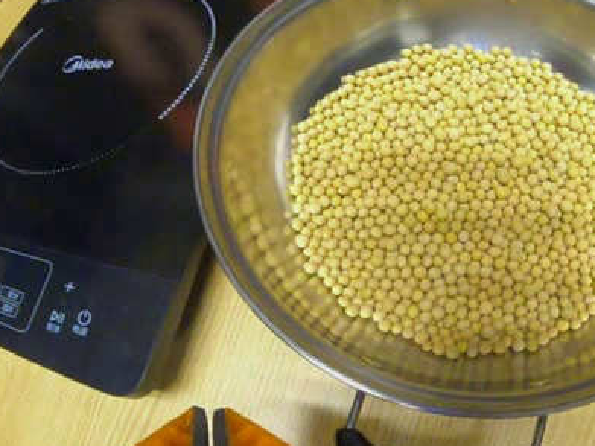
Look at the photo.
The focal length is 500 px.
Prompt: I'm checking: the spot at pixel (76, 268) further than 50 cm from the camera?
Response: nope

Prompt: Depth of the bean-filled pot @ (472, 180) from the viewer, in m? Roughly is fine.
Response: 0.25

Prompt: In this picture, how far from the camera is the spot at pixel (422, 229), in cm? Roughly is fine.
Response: 25

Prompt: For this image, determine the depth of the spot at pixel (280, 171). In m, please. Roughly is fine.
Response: 0.27

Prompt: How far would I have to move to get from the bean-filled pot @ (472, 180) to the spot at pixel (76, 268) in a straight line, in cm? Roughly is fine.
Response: 22

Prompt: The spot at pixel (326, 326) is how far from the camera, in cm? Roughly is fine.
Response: 21

